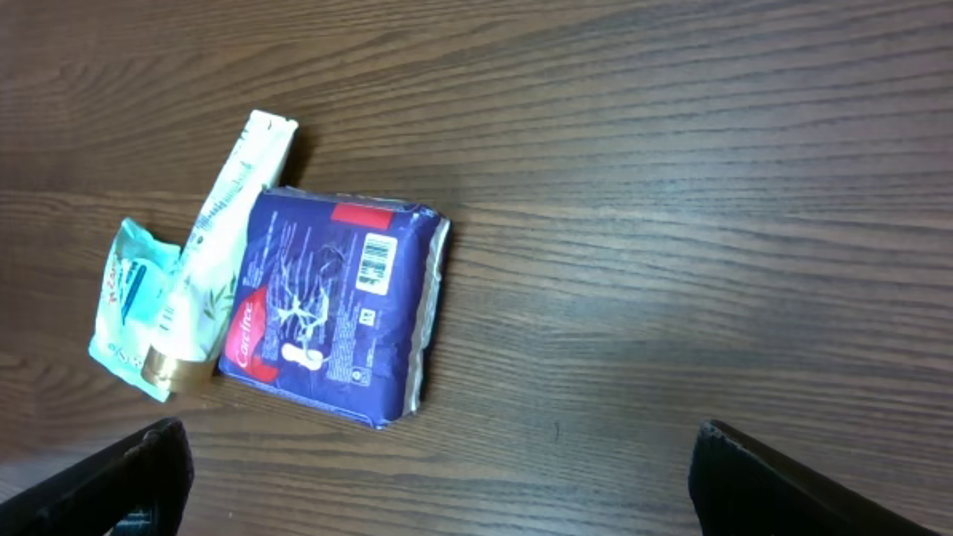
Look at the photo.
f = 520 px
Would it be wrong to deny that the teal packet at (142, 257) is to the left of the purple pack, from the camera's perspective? Yes.
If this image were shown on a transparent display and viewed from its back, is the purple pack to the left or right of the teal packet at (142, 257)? Left.
